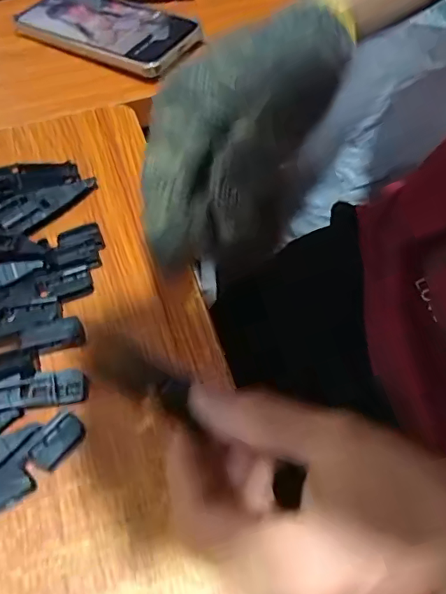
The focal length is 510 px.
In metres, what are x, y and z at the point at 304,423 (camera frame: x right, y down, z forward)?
(0.028, 0.043, 0.189)

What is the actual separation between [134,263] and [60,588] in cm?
16.6

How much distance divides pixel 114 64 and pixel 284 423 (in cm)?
34.1

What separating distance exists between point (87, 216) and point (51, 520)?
182mm

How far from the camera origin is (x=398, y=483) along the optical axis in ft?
0.59

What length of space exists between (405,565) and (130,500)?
13.0 cm

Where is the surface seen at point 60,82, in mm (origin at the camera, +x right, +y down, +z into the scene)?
(-138, -182, 407)

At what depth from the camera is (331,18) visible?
0.24 m

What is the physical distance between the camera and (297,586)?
162mm

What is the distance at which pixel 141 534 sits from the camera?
0.25 m

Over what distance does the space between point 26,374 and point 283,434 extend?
0.15 m

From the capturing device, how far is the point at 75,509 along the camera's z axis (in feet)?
0.82

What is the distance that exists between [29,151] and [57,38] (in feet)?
0.43

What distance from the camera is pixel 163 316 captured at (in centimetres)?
30.1

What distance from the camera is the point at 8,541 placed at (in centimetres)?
24.5

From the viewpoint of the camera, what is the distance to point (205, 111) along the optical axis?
21.6 cm

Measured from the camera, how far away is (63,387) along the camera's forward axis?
0.879 ft

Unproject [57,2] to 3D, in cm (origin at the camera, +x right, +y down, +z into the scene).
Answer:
(-15.8, -28.0, 44.7)
